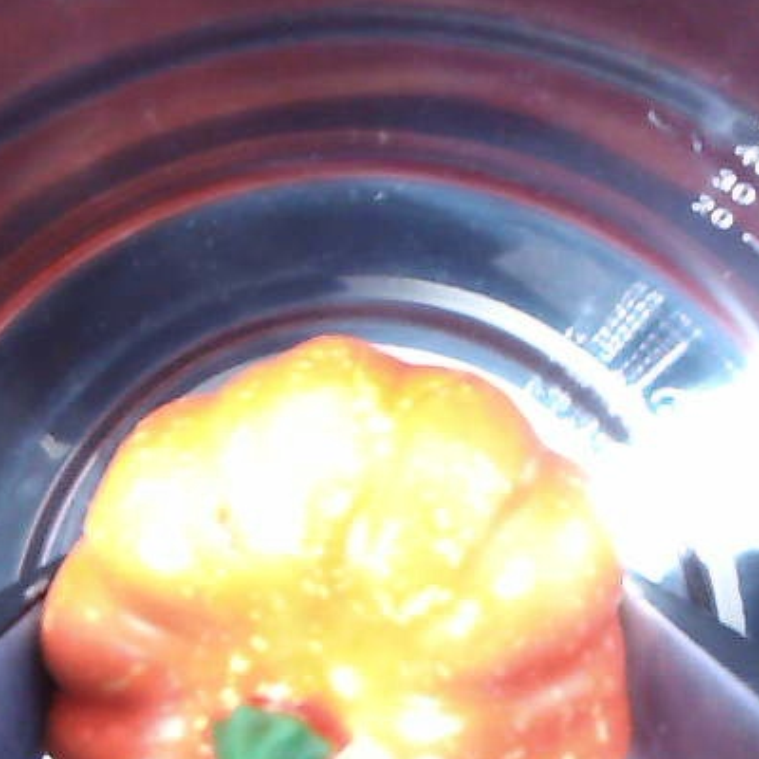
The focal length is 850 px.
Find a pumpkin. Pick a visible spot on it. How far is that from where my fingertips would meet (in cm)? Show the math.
Where the fingertips would meet: at (336, 579), depth ≈ 13.4 cm
Pumpkin: at (333, 617), depth ≈ 9.1 cm
Forward = object depth - fingertip depth = 9.1 - 13.4 = -4.3 cm
Right of the fingertips ≈ 0.0 cm
Down from the fingertips ≈ -0.4 cm
Total distance = √(forward² + right² + down²) = √((-4.3)² + 0.0² + (-0.4)²) = 4.3 cm
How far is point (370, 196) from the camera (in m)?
0.17
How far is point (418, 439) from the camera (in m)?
0.10
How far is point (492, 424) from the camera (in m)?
0.10
